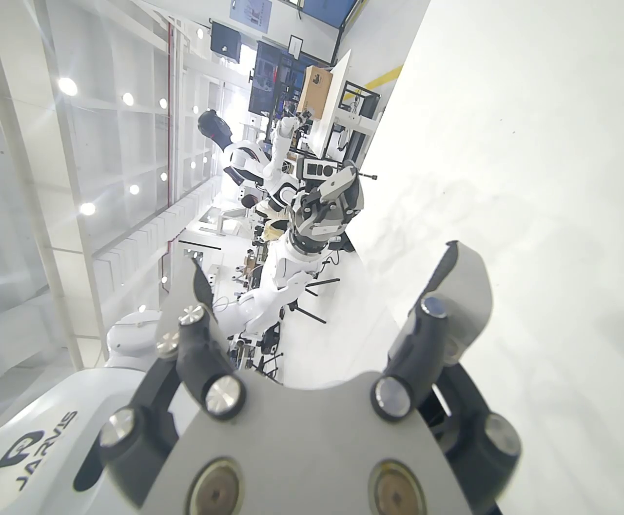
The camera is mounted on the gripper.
1. which is deeper the point at (234, 200) or the point at (94, 311)
the point at (234, 200)
2. which is deeper the point at (183, 121) or the point at (197, 184)
the point at (197, 184)
3. which is deeper the point at (99, 313) or the point at (204, 216)
the point at (204, 216)
